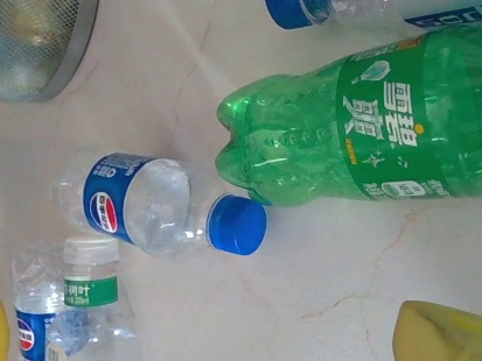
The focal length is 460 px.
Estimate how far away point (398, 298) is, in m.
0.21
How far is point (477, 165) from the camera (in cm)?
14.6
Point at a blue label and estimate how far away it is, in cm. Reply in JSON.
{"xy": [110, 178], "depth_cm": 28.0}
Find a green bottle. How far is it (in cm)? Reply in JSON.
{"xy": [445, 112], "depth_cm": 14.3}
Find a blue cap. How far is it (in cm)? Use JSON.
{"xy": [237, 219], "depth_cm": 23.3}
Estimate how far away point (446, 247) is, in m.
0.20
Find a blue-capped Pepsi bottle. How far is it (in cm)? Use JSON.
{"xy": [162, 205], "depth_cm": 25.8}
